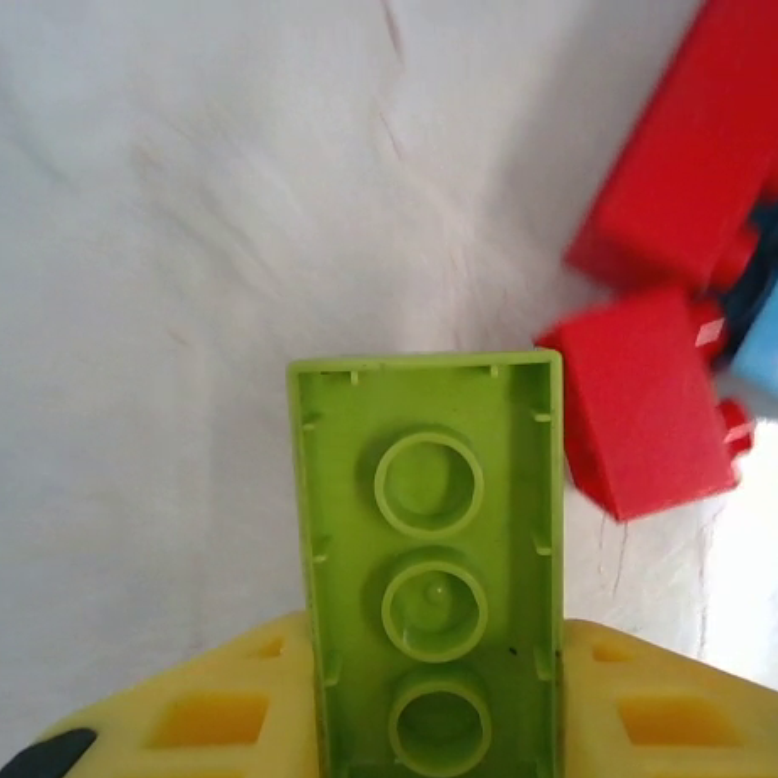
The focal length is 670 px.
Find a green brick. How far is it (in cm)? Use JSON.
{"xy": [431, 454], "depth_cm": 7.9}
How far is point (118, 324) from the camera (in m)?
0.129
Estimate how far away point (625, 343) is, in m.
0.096
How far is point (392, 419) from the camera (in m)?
0.079
